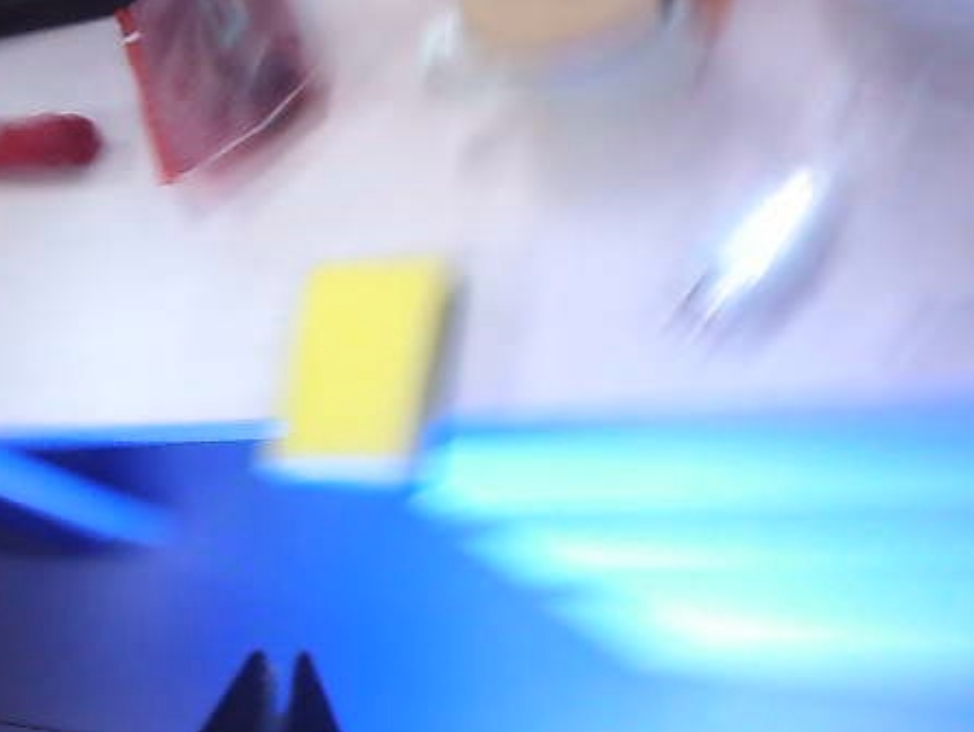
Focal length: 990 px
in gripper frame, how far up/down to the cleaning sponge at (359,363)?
down by 182 mm
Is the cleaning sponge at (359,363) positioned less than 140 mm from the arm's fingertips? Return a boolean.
false
